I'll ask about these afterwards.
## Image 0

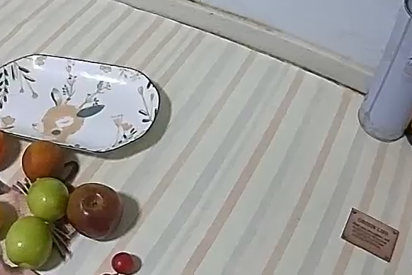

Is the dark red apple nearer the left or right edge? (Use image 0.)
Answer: left
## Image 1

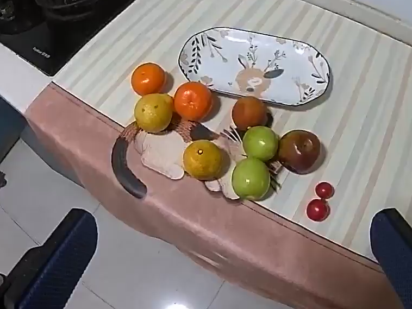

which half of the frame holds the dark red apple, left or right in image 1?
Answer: right
